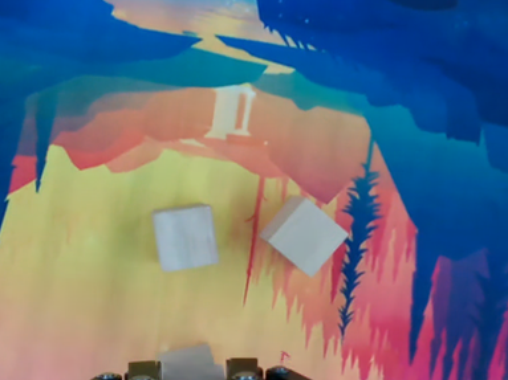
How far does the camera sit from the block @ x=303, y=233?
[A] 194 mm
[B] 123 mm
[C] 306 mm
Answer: C
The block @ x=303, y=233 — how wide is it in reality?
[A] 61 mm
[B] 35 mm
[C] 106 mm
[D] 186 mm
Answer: B
